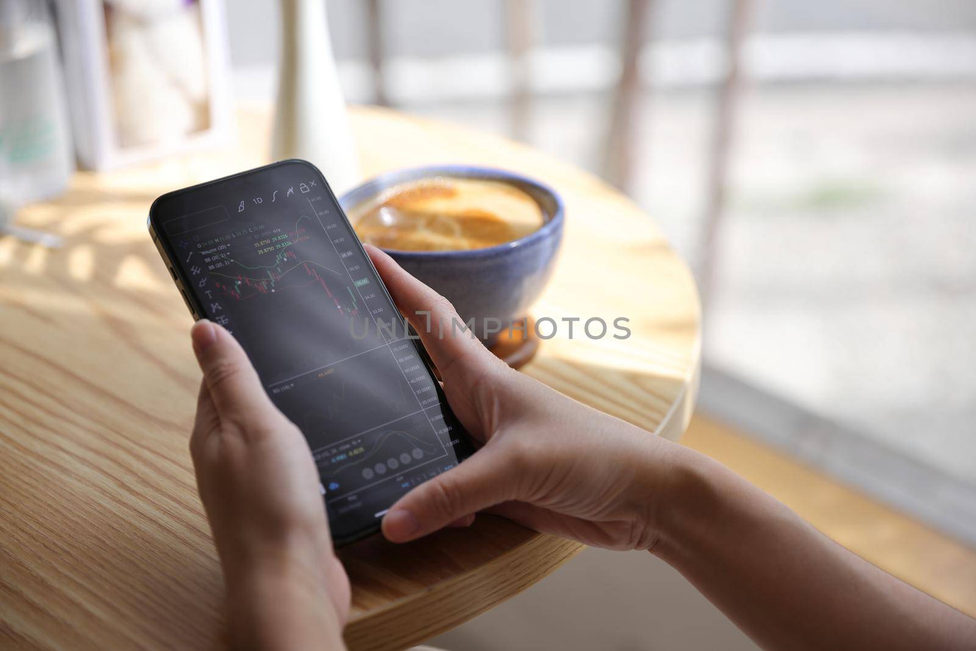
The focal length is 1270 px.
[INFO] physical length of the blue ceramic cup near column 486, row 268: 3.5 in
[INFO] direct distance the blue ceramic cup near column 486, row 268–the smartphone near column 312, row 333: 3.2 in
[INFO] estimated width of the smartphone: 2.3 in
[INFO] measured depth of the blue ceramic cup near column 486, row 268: 21.1 in
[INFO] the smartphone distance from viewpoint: 19.7 in
